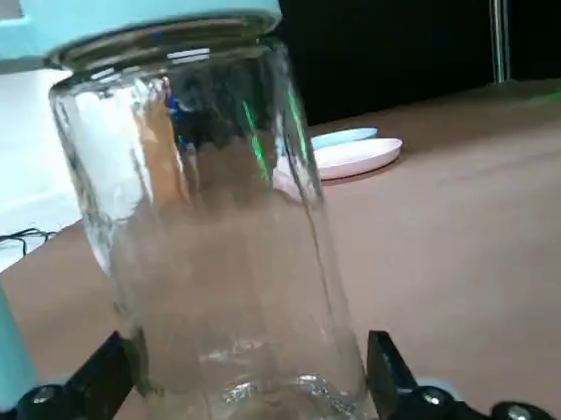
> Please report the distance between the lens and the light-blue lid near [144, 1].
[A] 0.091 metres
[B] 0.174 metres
[A]
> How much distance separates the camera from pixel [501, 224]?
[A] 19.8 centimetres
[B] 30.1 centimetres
[B]
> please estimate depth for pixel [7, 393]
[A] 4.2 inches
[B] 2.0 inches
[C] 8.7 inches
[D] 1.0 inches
[A]
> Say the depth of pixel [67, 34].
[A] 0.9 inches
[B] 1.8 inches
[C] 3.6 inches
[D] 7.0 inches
[C]
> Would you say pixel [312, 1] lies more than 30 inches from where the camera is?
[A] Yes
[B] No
[A]
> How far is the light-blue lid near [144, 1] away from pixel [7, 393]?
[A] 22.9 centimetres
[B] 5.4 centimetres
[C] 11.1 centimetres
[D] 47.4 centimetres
[C]
